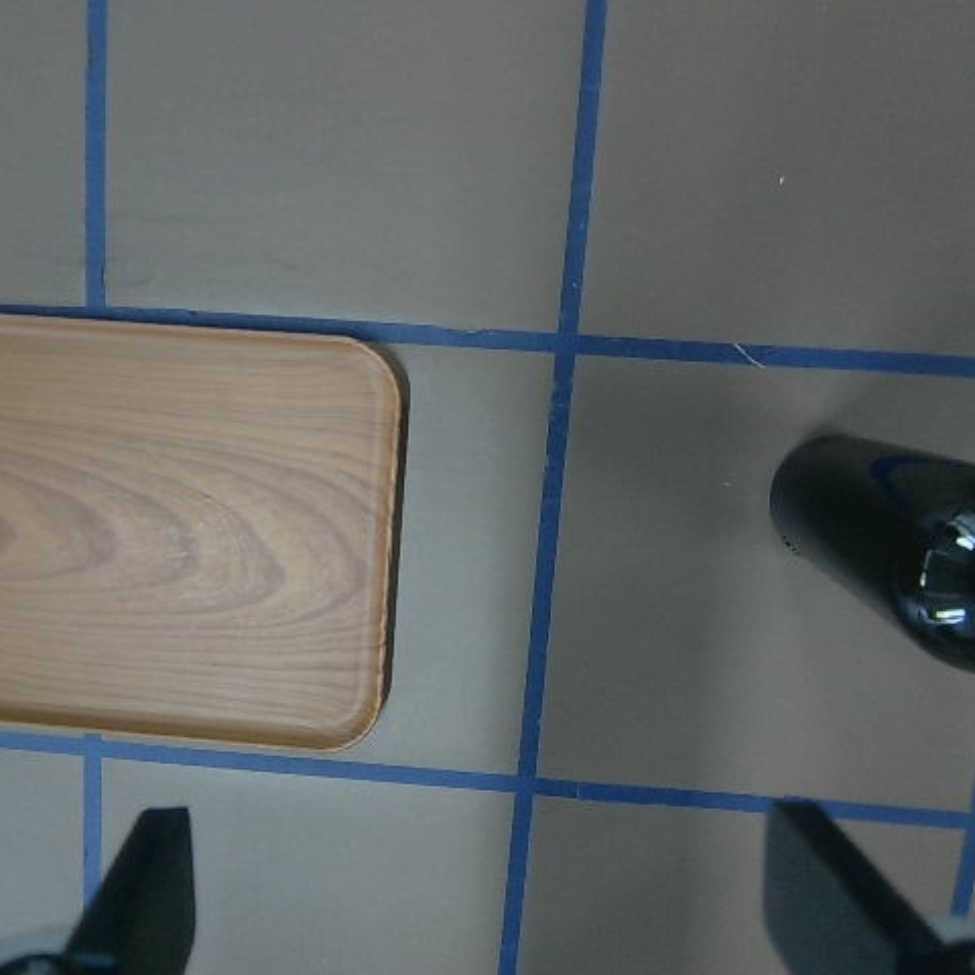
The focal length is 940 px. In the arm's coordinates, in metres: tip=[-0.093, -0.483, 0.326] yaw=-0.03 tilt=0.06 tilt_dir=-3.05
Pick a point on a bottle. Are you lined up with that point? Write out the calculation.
Bottle: pixel (933, 537)
Going straight down, the gripper lands at: (466, 521)
Gap right in the picture ≈ 0.164 m
Gap up in the picture ≈ 0.017 m
Picture right, in the arm's axes = (cos(yaw), sin(yaw)) = (cos(-0.03), sin(-0.03)) = (1.000, -0.030)
Picture up, in the arm's axes = (-sin(yaw), cos(yaw)) = (0.030, 1.000)
Move = gap right × picture right + gap up × picture up = 0.164 × (1.000, -0.030) + 0.017 × (0.030, 1.000) = (0.165, 0.012) m
Goal = tip + move = (-0.093, -0.483) + (0.165, 0.012) = (0.072, -0.471) m
Distance to move = √(0.165² + 0.012²) = 0.165 m
Lined up (within 0.02 m)? 0.165 ≥ 0.02, so no
